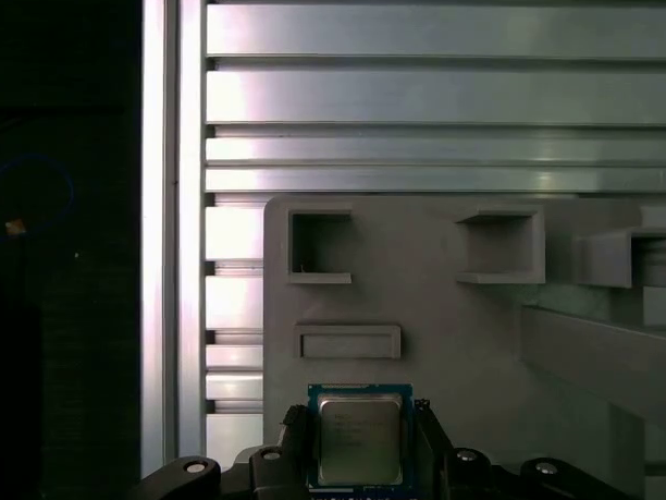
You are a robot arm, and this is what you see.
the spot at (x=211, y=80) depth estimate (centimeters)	25.2
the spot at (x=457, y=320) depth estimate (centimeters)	24.2
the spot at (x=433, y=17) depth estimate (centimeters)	25.3
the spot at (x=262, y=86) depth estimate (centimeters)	25.1
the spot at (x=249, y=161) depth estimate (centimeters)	25.2
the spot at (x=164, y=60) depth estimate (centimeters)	25.2
